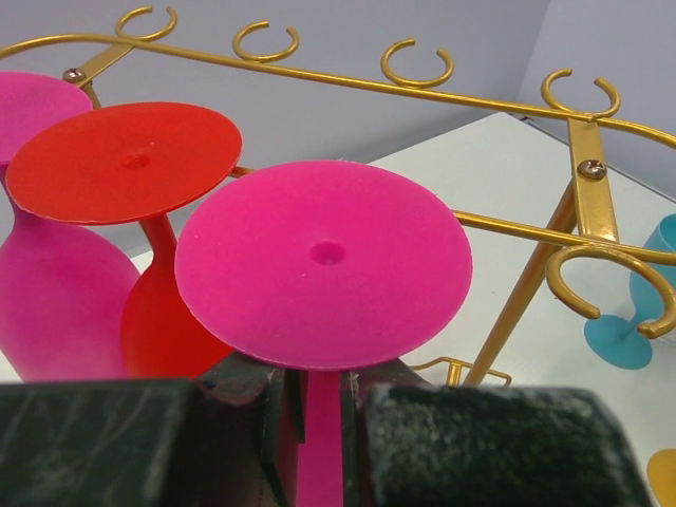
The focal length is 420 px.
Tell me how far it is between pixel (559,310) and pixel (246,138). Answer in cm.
My estimate is 47.8 cm.

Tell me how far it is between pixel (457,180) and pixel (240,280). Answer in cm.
My estimate is 65.0 cm.

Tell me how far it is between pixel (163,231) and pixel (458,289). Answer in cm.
My estimate is 12.1 cm.

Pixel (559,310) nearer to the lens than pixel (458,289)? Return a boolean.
False

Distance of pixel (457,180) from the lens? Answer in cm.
I'd say 69.4 cm.

